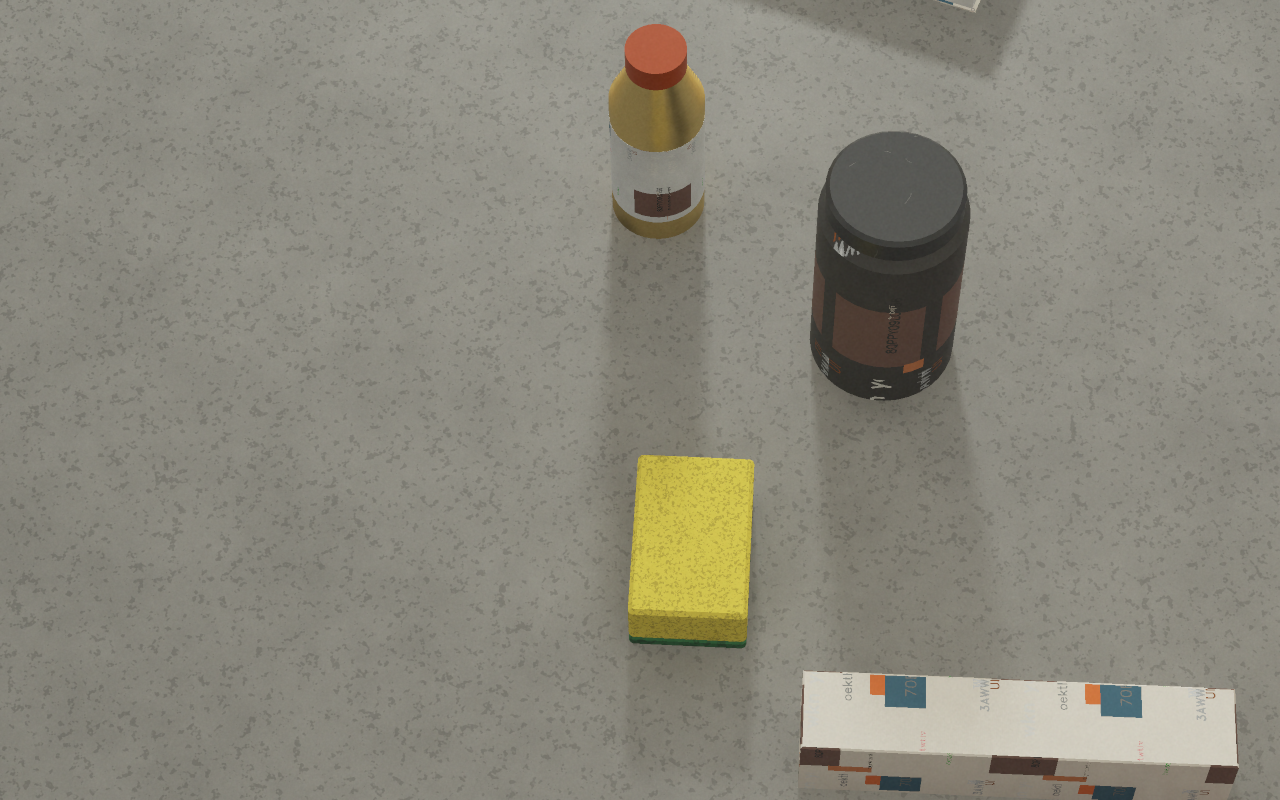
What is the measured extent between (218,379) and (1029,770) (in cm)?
44.8

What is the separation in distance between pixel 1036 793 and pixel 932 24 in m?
0.45

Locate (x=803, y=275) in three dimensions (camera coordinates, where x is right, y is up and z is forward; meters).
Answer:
(0.083, 0.063, 1.541)

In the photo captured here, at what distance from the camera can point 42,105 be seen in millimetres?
1603

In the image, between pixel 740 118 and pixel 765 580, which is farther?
pixel 740 118

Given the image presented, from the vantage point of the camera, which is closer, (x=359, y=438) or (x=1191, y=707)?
(x=1191, y=707)

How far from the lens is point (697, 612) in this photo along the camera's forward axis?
4.617ft

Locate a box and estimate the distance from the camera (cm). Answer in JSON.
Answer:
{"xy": [1016, 737], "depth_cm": 135.9}

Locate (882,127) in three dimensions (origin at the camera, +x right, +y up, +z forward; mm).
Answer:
(126, 142, 1587)

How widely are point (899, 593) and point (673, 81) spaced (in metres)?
0.27

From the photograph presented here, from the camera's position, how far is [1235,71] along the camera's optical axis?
63.09 inches

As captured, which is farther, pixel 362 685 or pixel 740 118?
pixel 740 118

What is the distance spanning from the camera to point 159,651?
56.60 inches

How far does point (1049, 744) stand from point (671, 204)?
34.7cm

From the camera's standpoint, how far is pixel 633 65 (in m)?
1.45

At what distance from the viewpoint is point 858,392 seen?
1493 mm

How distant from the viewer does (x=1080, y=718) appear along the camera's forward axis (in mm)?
1364

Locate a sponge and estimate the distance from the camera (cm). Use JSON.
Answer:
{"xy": [691, 551], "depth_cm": 142.3}

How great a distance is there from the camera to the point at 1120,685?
1.37m
